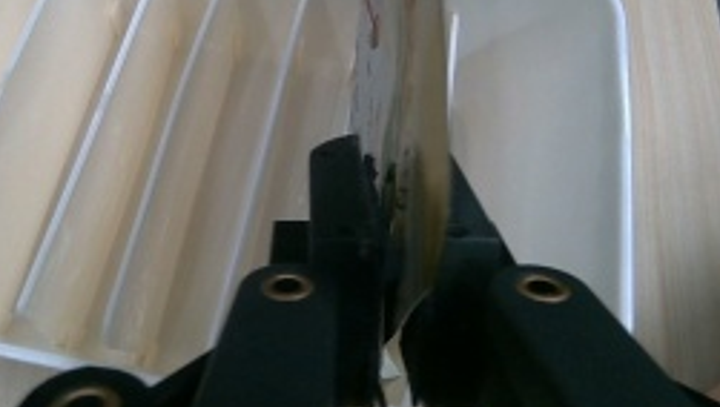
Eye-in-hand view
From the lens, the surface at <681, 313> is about 26 cm away.
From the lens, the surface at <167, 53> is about 21 cm away.
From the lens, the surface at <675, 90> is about 29 cm away.
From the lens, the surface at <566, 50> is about 20 cm away.
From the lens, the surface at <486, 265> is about 8 cm away.
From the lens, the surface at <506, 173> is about 23 cm away.
